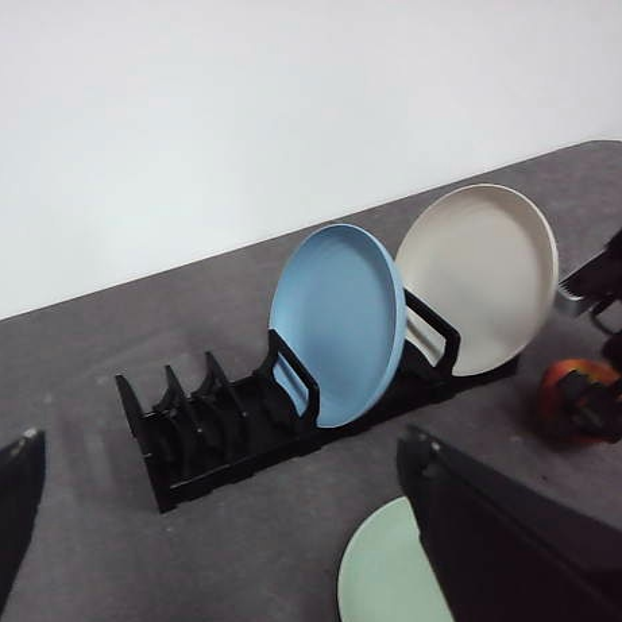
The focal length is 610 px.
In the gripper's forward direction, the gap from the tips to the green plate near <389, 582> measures 275 millimetres.
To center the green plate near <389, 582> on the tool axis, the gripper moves 133 millimetres to the right and 294 millimetres down.
